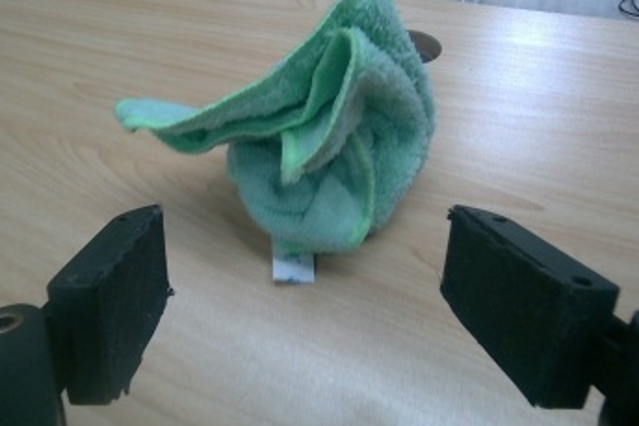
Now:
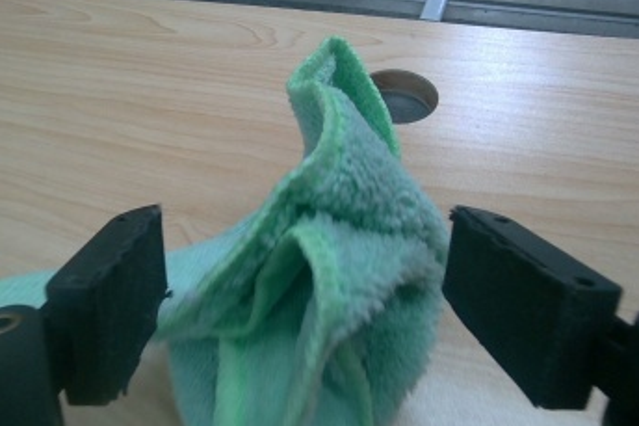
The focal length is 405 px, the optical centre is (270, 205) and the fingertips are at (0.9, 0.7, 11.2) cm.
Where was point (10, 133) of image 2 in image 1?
[105, 57]
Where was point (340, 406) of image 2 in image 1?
[354, 200]
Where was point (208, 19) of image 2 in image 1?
out of view
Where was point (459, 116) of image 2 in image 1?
[464, 63]
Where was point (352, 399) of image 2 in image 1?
[362, 193]
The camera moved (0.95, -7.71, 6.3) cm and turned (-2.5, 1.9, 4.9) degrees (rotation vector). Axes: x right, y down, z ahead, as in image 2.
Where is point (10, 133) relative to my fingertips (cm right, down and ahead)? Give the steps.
Match in image 1: (105, 57)
Lens distortion: small
Without the rotation = (105, 57) rotated by (2.5, -1.9, -4.9) degrees = (73, 50)
Disparity in y = 50 - 133 = -83 px
Pixels from centre = 50 - 205 = -155 px
Depth = (focal length · move down - pixels from centre · move ahead) / disparity = (405 · (-7.71) - (-155) · 6.3) / (-83) = (-3122.55 - (-976.5)) / (-83) = -2146.05 / (-83) = 25.9 cm
Right of the camera ≈ -16.8 cm
Down from the camera ≈ -4.7 cm
From the fingertips = (right, down, depth) - fingertips = (-16.8, -4.7, 25.9) - (0.9, 0.7, 11.2) = (-17.7, -5.4, 14.7) cm
Between the fingers? no
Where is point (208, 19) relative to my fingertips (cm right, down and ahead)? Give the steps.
Match in image 1: out of view, so can't triangulate
Estimated depth ≈ 31.7 cm
Right of the camera ≈ -4.8 cm
Down from the camera ≈ -14.7 cm
From the fingertips = (right, down, depth) - fingertips = (-4.8, -14.7, 31.7) - (0.9, 0.7, 11.2) = (-5.7, -15.4, 20.5) cm
Between the fingers? no
